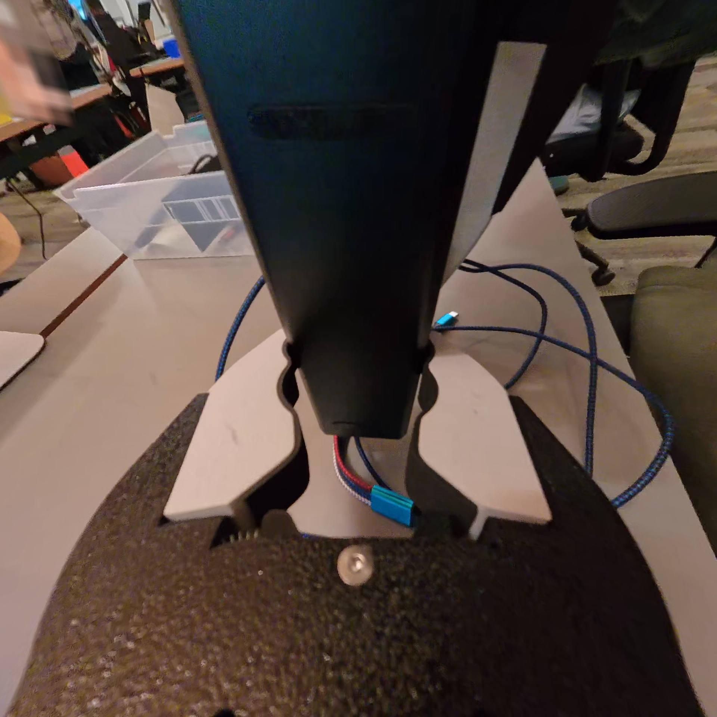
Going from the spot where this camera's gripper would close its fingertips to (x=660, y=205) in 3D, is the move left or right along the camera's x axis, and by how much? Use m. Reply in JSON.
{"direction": "right", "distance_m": 0.320}

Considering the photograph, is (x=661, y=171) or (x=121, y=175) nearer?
(x=121, y=175)

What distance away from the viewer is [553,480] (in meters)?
0.066

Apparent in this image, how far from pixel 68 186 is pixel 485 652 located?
1.819 ft

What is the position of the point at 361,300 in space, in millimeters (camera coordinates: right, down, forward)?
(1, -17, 87)

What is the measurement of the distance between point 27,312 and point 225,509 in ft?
1.798

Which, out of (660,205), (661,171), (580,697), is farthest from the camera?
(661,171)

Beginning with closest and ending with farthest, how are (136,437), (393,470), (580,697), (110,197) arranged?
(580,697) → (393,470) → (136,437) → (110,197)

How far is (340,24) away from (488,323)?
23.8cm

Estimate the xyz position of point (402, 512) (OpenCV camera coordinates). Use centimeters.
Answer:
(2.5, 8.6, 16.7)

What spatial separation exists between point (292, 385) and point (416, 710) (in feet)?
0.267

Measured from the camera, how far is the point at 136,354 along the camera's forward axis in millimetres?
311

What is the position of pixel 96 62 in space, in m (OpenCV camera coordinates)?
(-2.735, -3.090, 3.140)

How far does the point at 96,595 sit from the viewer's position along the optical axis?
0.160 feet

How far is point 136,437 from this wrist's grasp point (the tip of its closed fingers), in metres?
0.222

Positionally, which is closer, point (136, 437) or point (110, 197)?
point (136, 437)

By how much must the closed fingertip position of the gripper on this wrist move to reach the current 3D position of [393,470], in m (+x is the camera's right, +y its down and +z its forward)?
(0.023, 0.082, 0.050)

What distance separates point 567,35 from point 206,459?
0.131m

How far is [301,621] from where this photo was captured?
4.3 centimetres

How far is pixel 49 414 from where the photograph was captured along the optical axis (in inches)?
11.02

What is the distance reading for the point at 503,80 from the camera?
76 mm

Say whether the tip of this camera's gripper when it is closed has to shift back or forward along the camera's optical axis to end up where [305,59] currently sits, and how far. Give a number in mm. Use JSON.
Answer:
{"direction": "back", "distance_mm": 96}

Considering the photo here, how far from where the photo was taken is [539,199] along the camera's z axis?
34.9 cm

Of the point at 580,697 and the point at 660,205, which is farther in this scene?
the point at 660,205

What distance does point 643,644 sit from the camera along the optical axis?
1.74 inches

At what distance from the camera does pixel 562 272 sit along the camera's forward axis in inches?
10.74
